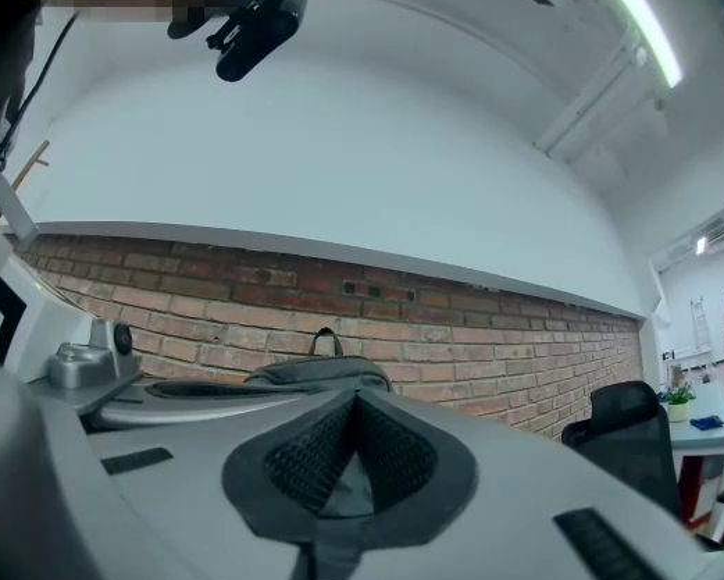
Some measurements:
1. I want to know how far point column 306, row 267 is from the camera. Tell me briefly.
Around 59.3 cm.
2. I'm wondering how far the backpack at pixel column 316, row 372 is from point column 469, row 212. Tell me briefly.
Somewhere around 66.9 cm.
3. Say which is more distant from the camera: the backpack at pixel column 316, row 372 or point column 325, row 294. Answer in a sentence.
That would be point column 325, row 294.
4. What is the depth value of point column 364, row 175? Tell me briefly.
Around 58.1 cm.
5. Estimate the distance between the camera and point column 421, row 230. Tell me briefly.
56.0 cm from the camera.
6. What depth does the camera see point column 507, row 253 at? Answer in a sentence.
It's 63.0 cm away.
